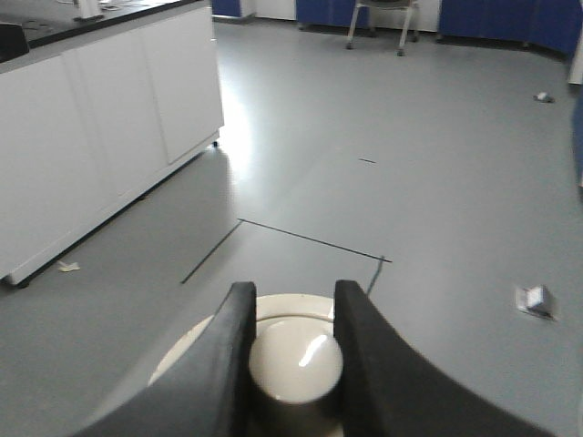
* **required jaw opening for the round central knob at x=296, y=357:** 2.0 centimeters
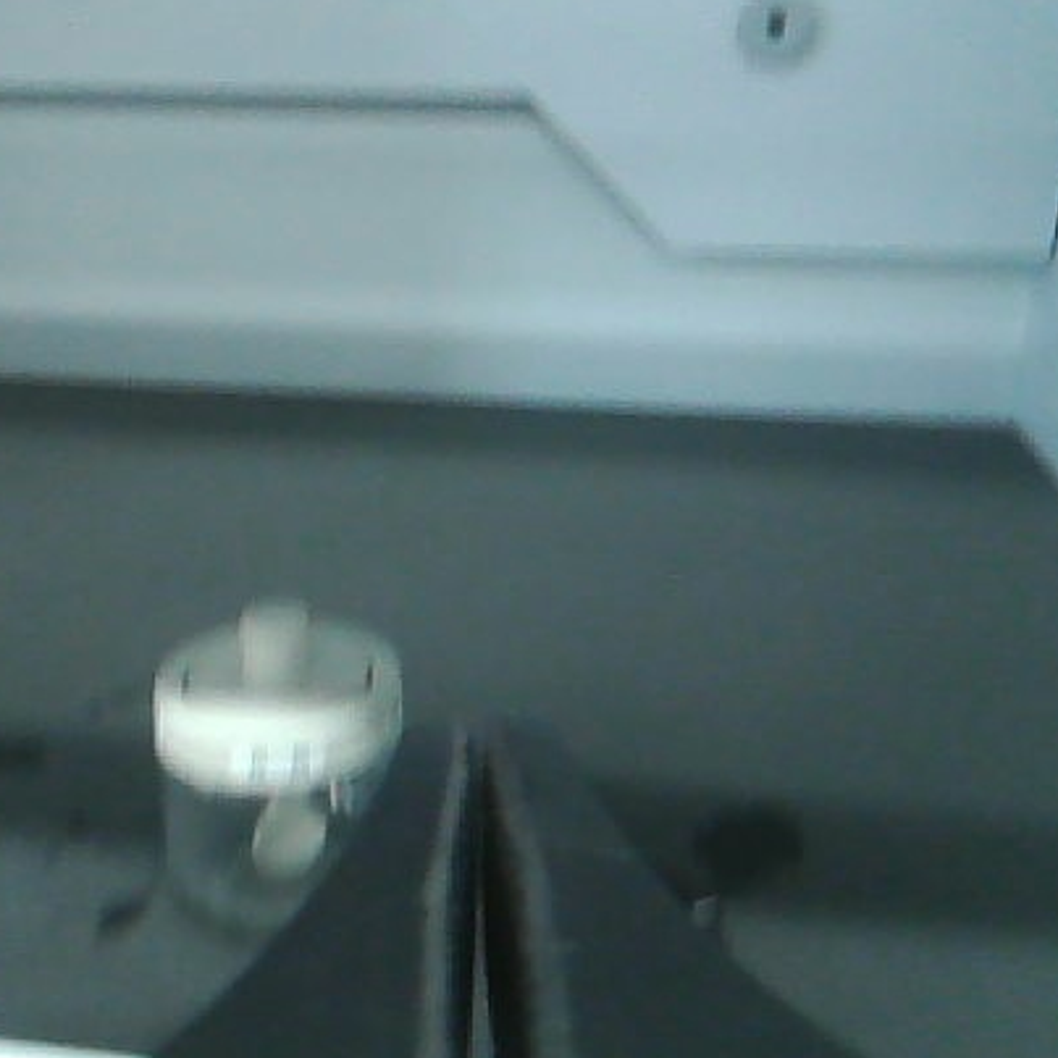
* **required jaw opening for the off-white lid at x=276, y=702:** 7.8 centimeters
